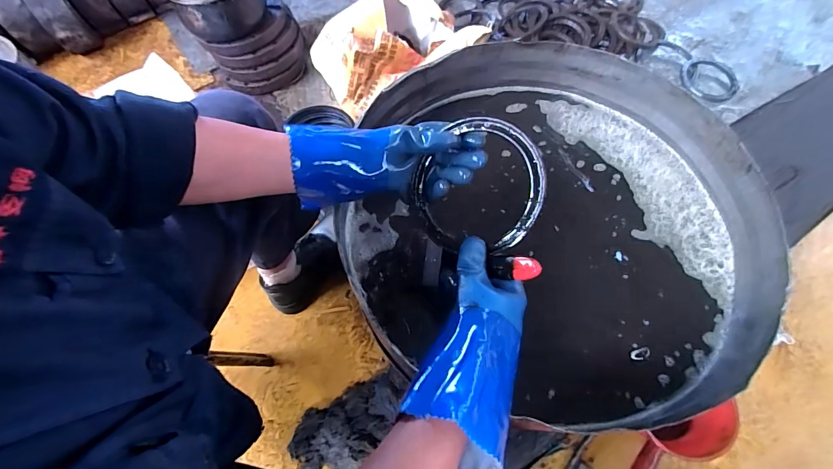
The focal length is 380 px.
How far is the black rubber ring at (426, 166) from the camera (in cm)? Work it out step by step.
Edge pixels: (490, 117), (490, 253)
Physical size ~ 15.1 cm
Size in the image = 253 - 117 = 136 px
Distance from the camera = focal length * physical size / size in the image = 380 * 15.1 / 136 = 42.2 cm
